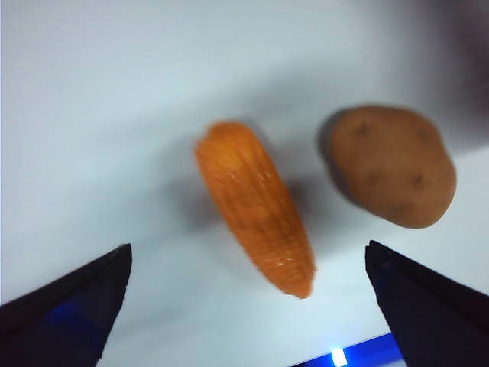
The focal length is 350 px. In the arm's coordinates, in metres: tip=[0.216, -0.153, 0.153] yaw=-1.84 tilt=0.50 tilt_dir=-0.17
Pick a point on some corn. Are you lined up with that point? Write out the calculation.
Corn: pixel (256, 209)
Where the gripper would land: (258, 246)
Gap right in the image ≈ -0.001 m
Gap up in the image ≈ 0.023 m
Image right, in the arm's axes = (cos(yaw), sin(yaw)) = (cos(-1.84), sin(-1.84)) = (-0.266, -0.964)
Image up, in the arm's axes = (-sin(yaw), cos(yaw)) = (0.964, -0.266)
Move = gap right × image right + gap up × image up = -0.001 × (-0.266, -0.964) + 0.023 × (0.964, -0.266) = (0.022, -0.005) m
New position = tip + move = (0.216, -0.153) + (0.022, -0.005) = (0.238, -0.158) m
Length of the move = √(0.022² + (-0.005)²) = 0.023 m
Lined up (within 0.02 m)? 0.023 ≥ 0.02, so no
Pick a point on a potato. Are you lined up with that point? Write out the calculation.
Potato: pixel (391, 164)
Where the gripper would land: (258, 246)
Gap right in the image ≈ 0.080 m
Gap up in the image ≈ 0.048 m
Image right, in the arm's axes = (cos(yaw), sin(yaw)) = (cos(-1.84), sin(-1.84)) = (-0.266, -0.964)
Image up, in the arm's axes = (-sin(yaw), cos(yaw)) = (0.964, -0.266)
Move = gap right × image right + gap up × image up = 0.080 × (-0.266, -0.964) + 0.048 × (0.964, -0.266) = (0.025, -0.090) m
New position = tip + move = (0.216, -0.153) + (0.025, -0.090) = (0.241, -0.243) m
Length of the move = √(0.025² + (-0.090)²) = 0.093 m
Lined up (within 0.02 m)? 0.093 ≥ 0.02, so no
